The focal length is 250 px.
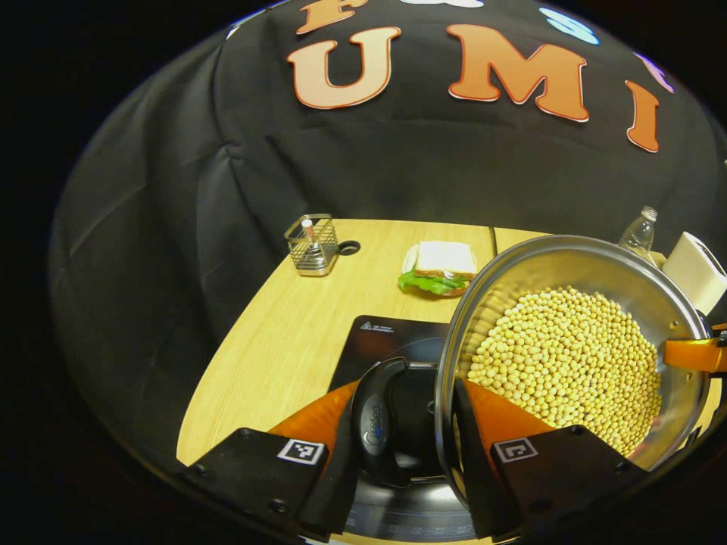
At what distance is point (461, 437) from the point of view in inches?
2.83

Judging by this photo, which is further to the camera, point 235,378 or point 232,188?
point 232,188

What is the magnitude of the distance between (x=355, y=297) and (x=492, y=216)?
1.299ft

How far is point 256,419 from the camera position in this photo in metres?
0.246

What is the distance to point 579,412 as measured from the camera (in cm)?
9.2

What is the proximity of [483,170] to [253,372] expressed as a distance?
62.3 centimetres

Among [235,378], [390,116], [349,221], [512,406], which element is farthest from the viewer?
[349,221]

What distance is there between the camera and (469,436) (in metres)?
0.067

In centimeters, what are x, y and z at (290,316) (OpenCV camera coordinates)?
(-12.5, 8.3, 38.9)

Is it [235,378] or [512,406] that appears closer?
[512,406]

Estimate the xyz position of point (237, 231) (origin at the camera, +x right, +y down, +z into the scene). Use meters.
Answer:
(-0.409, -0.146, 0.693)

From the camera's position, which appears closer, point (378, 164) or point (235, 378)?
point (235, 378)

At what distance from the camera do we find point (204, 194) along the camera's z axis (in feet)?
1.872

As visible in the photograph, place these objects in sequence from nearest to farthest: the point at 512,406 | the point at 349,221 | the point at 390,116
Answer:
the point at 512,406, the point at 390,116, the point at 349,221

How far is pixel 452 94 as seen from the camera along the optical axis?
0.348 m

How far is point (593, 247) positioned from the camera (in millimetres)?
138

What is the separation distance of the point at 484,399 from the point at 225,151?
84.8cm

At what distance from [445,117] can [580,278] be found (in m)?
0.457

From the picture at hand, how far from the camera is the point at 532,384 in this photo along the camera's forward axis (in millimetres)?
124

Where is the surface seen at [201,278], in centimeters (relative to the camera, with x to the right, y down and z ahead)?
(-49.5, 2.1, 61.1)

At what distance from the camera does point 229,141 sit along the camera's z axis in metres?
0.551

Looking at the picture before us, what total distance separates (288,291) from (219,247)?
39.0 cm

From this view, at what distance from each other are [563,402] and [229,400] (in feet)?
1.312
